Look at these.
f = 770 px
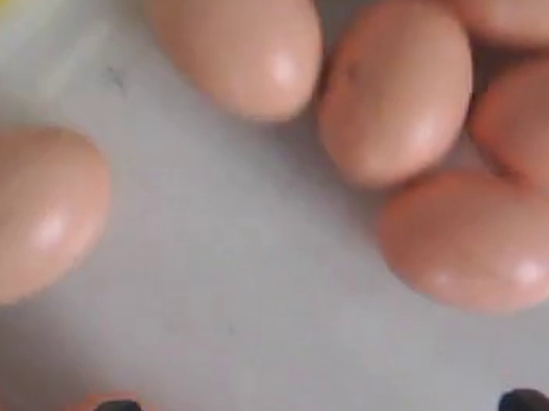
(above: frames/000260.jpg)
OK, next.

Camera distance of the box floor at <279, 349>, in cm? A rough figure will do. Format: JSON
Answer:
{"answer_cm": 25}
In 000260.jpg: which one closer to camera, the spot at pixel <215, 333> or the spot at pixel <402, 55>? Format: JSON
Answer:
{"answer": "spot at pixel <402, 55>"}
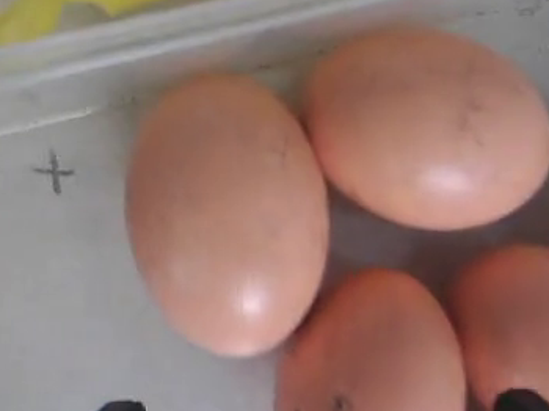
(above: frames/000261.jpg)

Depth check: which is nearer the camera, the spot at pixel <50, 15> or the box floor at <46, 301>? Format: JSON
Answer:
{"answer": "spot at pixel <50, 15>"}
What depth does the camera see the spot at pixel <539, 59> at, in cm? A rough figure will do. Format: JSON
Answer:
{"answer_cm": 21}
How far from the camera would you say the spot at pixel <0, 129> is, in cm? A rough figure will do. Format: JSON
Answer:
{"answer_cm": 18}
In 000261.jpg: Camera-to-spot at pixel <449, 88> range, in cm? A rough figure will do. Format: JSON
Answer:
{"answer_cm": 16}
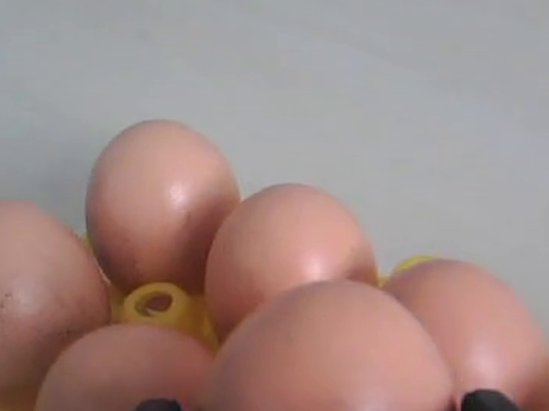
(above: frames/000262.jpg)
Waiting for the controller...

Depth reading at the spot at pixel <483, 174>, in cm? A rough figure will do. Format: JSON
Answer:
{"answer_cm": 28}
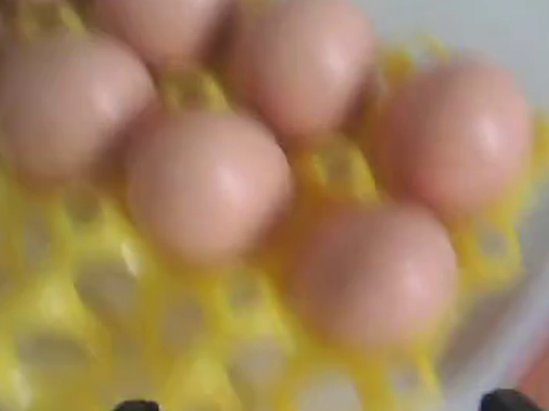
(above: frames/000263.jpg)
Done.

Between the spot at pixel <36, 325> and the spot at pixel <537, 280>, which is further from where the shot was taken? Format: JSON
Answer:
{"answer": "spot at pixel <537, 280>"}
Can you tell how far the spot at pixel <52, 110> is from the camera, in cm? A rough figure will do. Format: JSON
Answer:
{"answer_cm": 19}
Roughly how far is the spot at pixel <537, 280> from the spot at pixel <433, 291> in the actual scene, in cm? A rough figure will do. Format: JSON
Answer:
{"answer_cm": 9}
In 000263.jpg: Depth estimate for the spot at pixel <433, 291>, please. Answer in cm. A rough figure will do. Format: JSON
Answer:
{"answer_cm": 18}
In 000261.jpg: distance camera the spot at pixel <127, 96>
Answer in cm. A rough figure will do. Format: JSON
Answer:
{"answer_cm": 19}
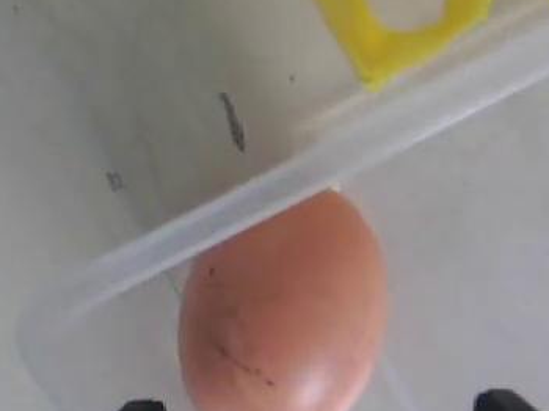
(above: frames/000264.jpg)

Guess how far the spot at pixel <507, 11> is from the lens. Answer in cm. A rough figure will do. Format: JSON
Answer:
{"answer_cm": 17}
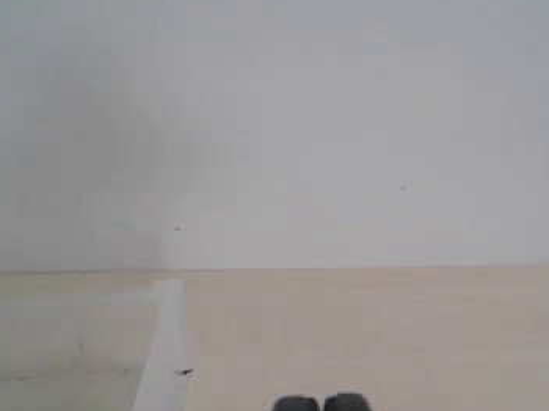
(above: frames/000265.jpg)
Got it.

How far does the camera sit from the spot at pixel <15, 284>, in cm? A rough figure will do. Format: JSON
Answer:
{"answer_cm": 70}
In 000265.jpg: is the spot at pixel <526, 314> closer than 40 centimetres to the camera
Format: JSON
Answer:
{"answer": false}
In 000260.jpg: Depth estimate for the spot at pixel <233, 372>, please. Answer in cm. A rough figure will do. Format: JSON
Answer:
{"answer_cm": 25}
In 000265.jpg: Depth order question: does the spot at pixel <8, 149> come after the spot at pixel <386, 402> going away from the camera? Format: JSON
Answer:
{"answer": true}
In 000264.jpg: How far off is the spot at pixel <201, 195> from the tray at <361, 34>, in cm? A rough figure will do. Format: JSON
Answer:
{"answer_cm": 6}
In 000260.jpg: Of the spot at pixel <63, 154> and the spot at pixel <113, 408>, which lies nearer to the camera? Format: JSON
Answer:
{"answer": "spot at pixel <113, 408>"}
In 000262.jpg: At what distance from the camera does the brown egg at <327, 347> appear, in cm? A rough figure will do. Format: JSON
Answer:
{"answer_cm": 11}
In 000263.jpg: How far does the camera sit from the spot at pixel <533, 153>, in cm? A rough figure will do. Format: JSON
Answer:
{"answer_cm": 21}
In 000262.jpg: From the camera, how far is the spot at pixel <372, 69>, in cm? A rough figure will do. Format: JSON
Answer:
{"answer_cm": 34}
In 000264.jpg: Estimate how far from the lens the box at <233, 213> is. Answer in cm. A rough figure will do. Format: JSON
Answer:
{"answer_cm": 18}
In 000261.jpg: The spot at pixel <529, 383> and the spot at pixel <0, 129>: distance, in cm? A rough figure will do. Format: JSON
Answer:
{"answer_cm": 13}
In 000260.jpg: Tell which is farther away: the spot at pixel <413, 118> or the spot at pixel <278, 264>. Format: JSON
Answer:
{"answer": "spot at pixel <278, 264>"}
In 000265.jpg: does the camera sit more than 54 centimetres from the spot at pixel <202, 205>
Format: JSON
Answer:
{"answer": true}
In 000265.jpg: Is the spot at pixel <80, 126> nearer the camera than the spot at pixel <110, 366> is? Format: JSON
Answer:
{"answer": false}
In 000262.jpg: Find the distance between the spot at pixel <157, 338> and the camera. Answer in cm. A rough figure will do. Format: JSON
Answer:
{"answer_cm": 15}
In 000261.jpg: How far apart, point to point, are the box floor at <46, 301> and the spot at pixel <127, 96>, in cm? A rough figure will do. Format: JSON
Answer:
{"answer_cm": 5}
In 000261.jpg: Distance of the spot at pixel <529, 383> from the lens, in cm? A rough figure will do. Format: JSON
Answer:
{"answer_cm": 16}
